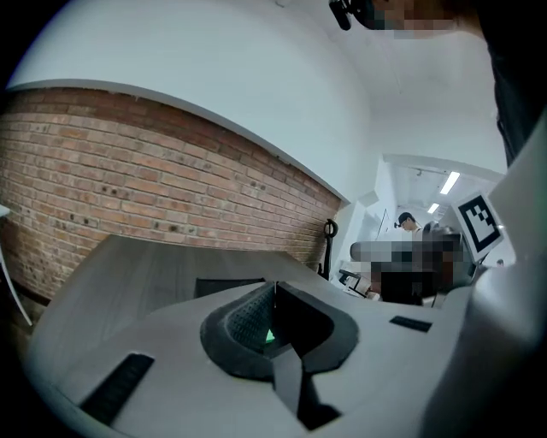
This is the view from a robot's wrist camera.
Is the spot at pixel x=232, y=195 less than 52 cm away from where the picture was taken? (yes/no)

no

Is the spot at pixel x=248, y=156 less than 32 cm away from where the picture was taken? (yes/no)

no

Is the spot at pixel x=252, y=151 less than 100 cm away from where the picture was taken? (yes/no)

yes

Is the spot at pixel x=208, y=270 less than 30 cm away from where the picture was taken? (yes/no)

no

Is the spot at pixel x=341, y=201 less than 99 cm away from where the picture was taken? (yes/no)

no

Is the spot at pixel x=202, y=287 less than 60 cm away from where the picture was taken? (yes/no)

yes

